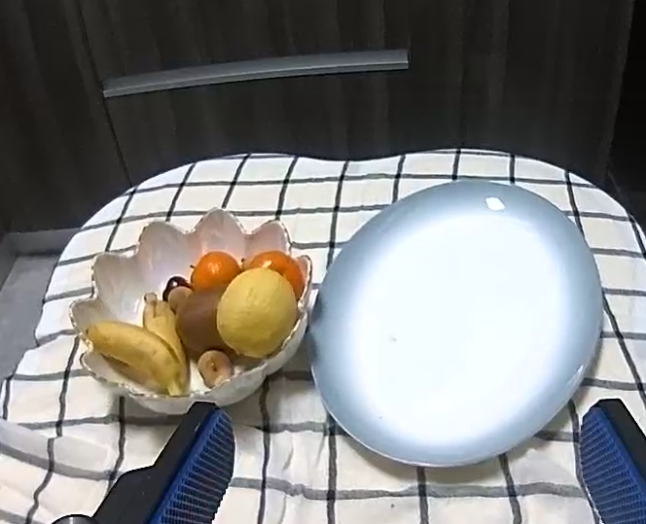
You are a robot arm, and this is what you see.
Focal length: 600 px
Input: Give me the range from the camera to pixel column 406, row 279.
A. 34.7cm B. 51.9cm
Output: B. 51.9cm
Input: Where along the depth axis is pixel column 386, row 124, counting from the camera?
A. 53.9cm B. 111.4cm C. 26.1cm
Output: B. 111.4cm
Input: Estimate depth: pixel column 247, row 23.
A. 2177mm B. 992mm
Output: B. 992mm
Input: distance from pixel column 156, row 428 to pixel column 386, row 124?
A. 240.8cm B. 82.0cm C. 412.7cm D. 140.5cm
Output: B. 82.0cm
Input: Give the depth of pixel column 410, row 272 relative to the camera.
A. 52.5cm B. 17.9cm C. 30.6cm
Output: A. 52.5cm
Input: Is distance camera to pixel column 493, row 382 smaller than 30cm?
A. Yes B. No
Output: B. No
